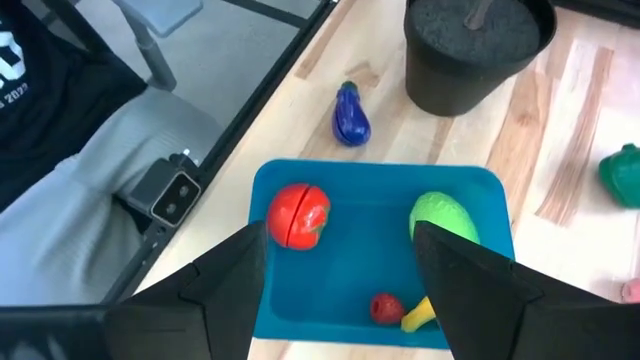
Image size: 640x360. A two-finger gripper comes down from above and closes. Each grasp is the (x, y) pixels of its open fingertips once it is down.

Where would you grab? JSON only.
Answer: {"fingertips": [[320, 126], [370, 114]]}

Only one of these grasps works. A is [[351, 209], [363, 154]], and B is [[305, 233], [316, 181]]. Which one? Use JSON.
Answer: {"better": "A", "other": "too_narrow"}

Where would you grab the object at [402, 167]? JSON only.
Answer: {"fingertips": [[369, 156], [376, 207]]}

